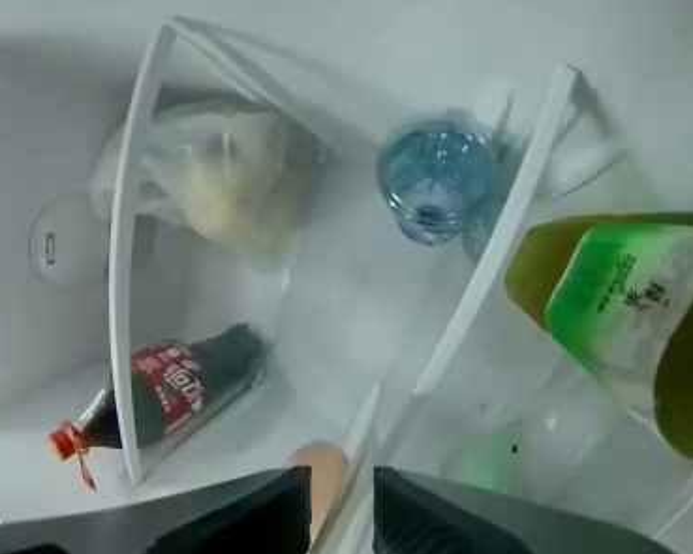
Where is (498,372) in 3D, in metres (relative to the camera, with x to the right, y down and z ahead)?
(0.206, 0.122, 0.339)

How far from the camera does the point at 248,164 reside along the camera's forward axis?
0.261 meters

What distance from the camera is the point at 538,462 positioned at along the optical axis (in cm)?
24.0

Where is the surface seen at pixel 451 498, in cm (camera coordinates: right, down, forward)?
(3.0, 6.0, 6.1)

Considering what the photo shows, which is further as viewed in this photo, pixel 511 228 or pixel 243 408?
pixel 243 408

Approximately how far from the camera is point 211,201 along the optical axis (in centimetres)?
25.4

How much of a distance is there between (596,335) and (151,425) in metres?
0.369

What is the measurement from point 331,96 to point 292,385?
410 millimetres

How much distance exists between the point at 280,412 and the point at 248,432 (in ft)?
0.232

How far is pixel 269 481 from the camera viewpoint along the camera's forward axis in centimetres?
7.4

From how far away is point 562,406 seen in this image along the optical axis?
0.260 m

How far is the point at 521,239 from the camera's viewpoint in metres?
0.273

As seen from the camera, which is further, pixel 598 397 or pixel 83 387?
pixel 83 387

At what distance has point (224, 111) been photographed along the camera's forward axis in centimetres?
22.9

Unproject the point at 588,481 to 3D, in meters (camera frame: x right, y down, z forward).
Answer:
(0.295, 0.227, 0.220)

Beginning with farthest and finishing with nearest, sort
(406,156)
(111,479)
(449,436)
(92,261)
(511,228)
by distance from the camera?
(449,436)
(92,261)
(111,479)
(406,156)
(511,228)

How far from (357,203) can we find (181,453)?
39.3cm

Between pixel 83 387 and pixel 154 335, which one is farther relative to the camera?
pixel 154 335

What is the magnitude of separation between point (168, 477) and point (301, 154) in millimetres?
406

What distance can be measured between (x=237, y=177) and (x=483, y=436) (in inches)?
16.40

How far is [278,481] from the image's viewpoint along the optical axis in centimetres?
7.5

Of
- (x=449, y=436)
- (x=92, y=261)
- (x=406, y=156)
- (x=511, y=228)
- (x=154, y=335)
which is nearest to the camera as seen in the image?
(x=511, y=228)

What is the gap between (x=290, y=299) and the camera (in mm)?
433
